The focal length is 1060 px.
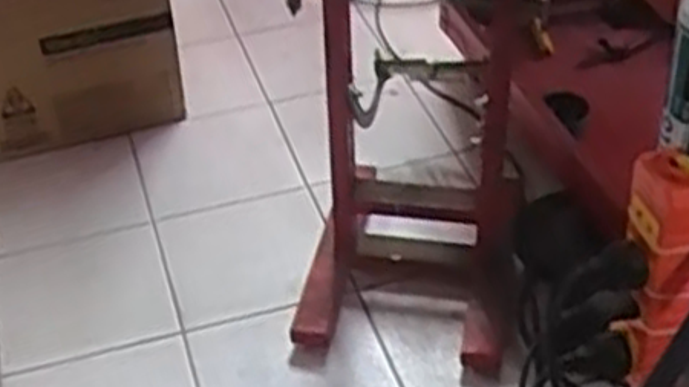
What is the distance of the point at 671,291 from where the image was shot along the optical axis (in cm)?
77.6

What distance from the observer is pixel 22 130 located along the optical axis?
1.463 meters

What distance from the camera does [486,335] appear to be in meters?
1.142

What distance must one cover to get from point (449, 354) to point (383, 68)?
0.401 meters

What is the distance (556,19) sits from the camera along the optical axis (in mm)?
1536

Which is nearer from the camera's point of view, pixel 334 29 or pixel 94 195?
pixel 334 29

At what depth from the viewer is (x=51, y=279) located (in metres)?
1.266

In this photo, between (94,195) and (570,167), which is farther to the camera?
(94,195)

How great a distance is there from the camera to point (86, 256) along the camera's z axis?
129.8 cm

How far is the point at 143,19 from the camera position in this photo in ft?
4.583

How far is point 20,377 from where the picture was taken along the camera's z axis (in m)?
1.132

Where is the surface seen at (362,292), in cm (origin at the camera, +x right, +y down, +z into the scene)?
(2.0, 11.5, 122.1)

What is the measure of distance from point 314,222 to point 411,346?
0.229 meters

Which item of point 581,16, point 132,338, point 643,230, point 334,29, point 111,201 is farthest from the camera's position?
point 581,16

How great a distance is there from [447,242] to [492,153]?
0.153 m

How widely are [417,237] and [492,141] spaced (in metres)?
0.188

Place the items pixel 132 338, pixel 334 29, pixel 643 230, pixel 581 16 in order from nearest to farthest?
pixel 643 230 < pixel 334 29 < pixel 132 338 < pixel 581 16

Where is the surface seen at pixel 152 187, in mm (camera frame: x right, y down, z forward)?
(-254, -8, 1382)

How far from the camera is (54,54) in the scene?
143.5cm

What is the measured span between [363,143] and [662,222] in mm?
833

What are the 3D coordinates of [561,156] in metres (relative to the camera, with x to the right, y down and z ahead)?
(0.239, -0.041, 1.180)

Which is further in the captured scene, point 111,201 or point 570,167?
point 111,201

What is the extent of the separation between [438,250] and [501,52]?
0.920ft
